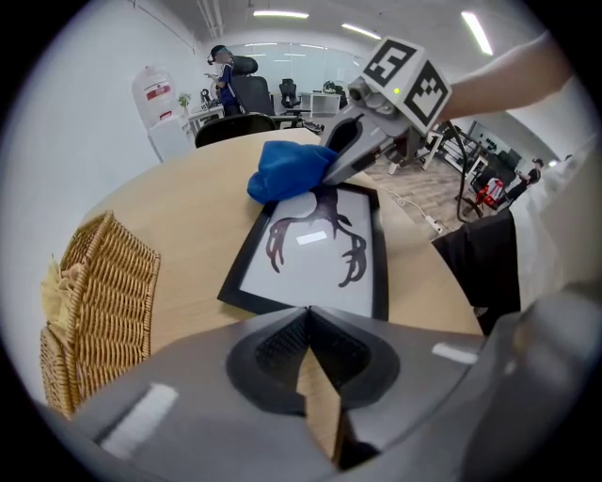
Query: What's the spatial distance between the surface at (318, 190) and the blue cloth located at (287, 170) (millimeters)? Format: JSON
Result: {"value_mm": 61}
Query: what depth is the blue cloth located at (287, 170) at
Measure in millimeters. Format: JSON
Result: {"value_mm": 155}
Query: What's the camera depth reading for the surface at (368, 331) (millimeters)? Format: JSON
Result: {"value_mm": 62}
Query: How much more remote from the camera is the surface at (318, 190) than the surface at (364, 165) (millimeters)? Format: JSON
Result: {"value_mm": 44}
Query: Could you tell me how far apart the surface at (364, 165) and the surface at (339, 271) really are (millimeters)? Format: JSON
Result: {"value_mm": 132}
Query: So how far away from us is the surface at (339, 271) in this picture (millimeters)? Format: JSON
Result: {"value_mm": 135}
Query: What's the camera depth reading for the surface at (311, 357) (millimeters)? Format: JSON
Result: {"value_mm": 106}
